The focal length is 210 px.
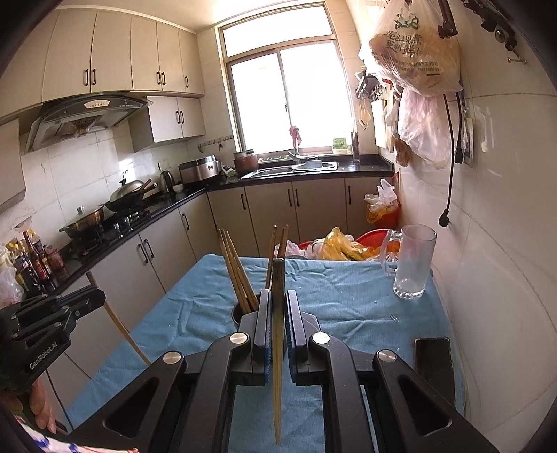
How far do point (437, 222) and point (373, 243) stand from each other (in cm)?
34.5

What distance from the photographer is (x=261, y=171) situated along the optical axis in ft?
5.88

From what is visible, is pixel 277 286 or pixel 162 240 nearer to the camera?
pixel 277 286

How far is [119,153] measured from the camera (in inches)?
51.53

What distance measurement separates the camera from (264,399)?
0.27 m

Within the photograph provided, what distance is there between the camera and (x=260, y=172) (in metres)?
1.72

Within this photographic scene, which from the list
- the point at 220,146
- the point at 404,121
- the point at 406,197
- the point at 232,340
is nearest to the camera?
the point at 232,340

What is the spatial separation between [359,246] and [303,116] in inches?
57.51

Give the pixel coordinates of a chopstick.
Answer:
(277, 348)

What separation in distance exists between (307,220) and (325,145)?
824 millimetres

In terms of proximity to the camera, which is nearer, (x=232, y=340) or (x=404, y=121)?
(x=232, y=340)

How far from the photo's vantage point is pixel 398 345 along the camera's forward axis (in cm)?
30.8

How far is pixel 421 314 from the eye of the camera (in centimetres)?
35.1

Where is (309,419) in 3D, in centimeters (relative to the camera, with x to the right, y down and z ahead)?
(5.1, 26.1, 23.0)

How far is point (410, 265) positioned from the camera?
37.4 cm

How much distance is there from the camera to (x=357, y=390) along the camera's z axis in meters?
0.05

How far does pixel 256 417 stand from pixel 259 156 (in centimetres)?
212.3

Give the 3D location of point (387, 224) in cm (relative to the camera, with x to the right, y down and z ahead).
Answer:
(67.6, -10.1, 115.4)
